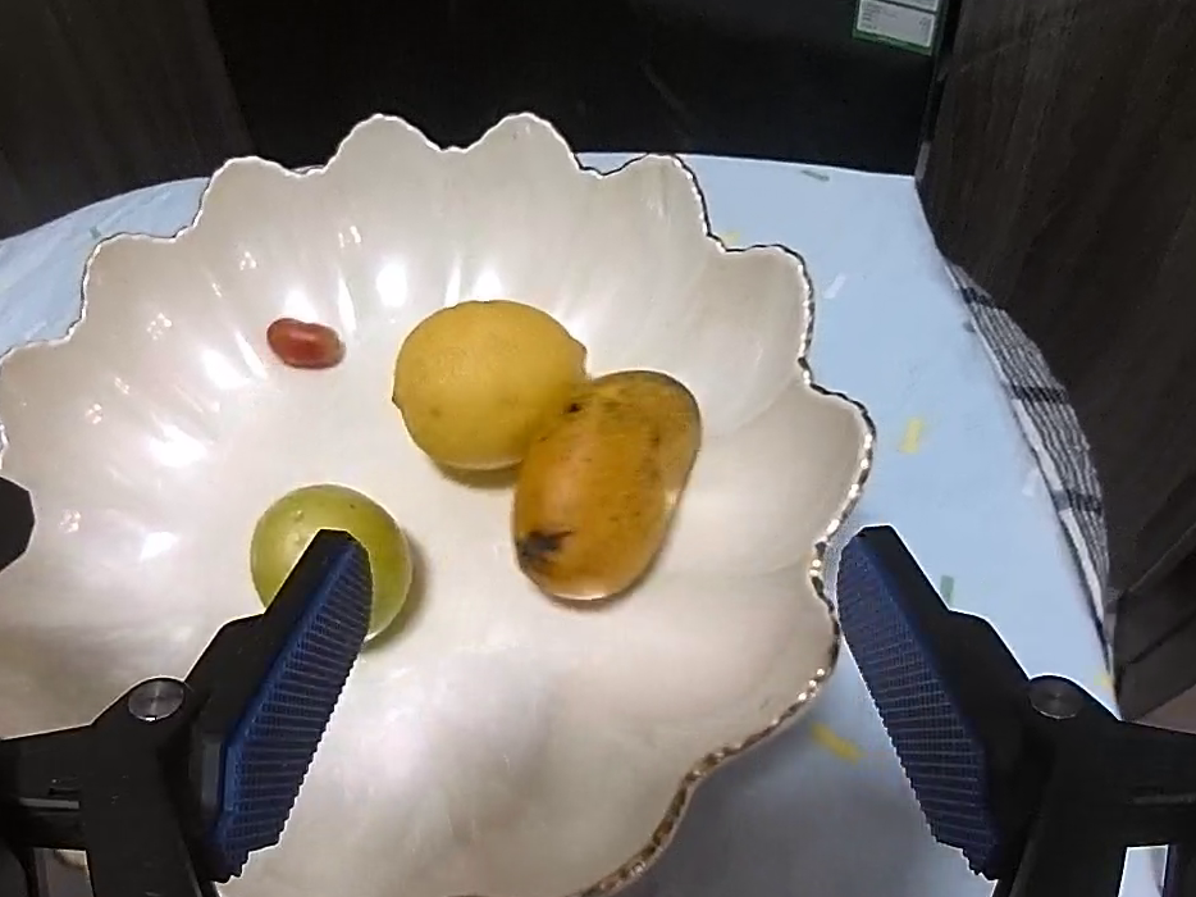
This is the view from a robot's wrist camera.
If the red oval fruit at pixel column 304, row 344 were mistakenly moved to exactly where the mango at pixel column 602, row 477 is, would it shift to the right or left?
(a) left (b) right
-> b
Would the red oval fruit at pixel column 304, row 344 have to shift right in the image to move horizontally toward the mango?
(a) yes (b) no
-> a
